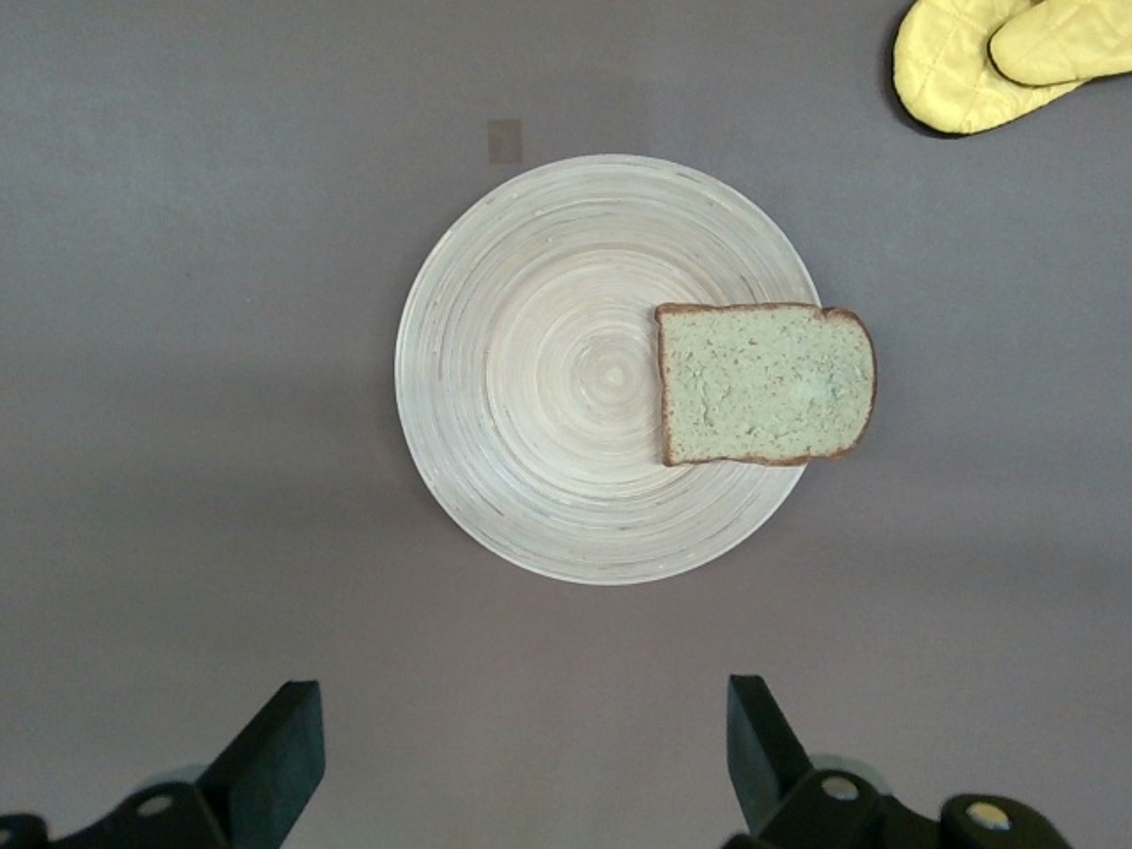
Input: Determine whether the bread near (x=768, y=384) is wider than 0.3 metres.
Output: no
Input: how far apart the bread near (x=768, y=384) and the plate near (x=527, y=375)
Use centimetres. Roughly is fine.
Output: Estimated: 17 centimetres.
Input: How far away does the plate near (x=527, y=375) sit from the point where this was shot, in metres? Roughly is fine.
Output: It's roughly 0.51 metres from the lens.
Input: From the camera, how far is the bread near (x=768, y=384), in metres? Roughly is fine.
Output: Its depth is about 0.46 metres.
